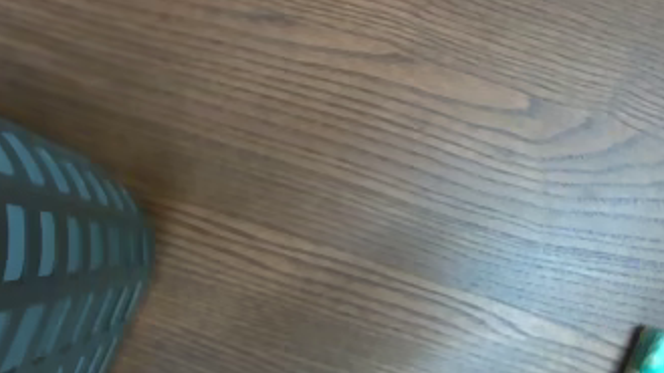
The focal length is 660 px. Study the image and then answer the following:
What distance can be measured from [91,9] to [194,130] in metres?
0.095

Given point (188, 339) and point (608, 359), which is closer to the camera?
point (608, 359)

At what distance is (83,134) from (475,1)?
244 mm

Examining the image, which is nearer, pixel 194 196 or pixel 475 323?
pixel 475 323

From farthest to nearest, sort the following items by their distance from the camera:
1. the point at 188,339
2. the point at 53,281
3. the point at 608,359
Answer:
the point at 188,339, the point at 608,359, the point at 53,281

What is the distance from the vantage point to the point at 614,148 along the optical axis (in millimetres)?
373

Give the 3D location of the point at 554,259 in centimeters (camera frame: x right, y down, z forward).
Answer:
(13.0, 4.2, 37.1)

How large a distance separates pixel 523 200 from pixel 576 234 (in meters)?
0.037

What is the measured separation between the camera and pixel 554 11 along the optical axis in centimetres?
38.5

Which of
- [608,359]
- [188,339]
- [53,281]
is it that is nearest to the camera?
[53,281]

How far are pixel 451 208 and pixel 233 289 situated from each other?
0.136 metres

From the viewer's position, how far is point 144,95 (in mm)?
407

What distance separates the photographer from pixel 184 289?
0.394 metres

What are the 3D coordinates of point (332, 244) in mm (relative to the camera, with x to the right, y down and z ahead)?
(1, 35, 386)

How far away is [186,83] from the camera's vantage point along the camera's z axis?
1.330 feet

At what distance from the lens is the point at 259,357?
0.385 m

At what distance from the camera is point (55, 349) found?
0.919ft

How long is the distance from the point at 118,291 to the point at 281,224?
99mm

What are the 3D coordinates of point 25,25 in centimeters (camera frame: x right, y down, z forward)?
(-17.9, -9.4, 42.0)

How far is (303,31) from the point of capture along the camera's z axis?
401mm

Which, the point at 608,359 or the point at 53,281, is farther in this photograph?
the point at 608,359

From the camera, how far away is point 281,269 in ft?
1.273

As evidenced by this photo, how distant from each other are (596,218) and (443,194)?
0.092 meters
